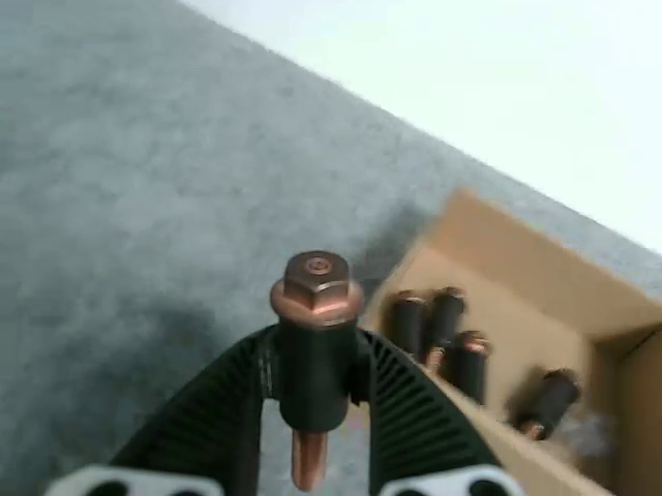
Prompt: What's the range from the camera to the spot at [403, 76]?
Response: 42.7 cm

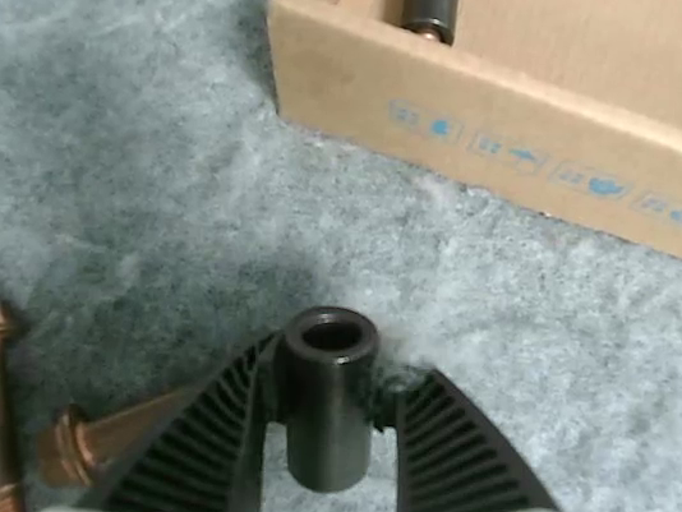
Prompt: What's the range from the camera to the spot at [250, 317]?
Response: 15.8 cm

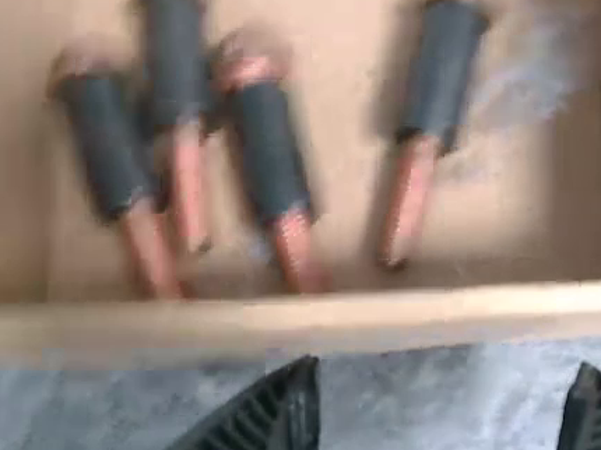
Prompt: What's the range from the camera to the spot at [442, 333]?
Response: 12.0 cm

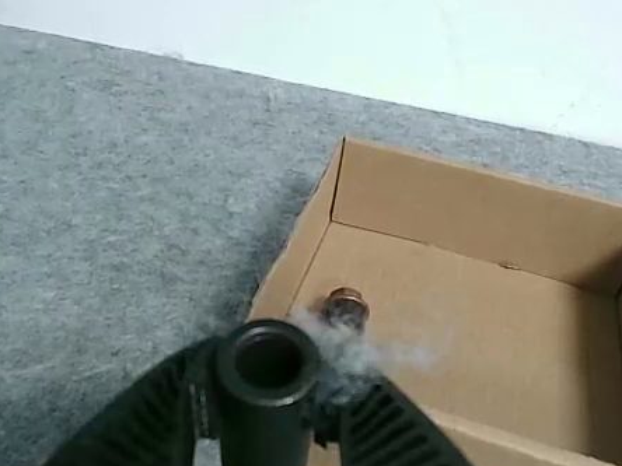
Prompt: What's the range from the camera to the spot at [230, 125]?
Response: 41.2 cm

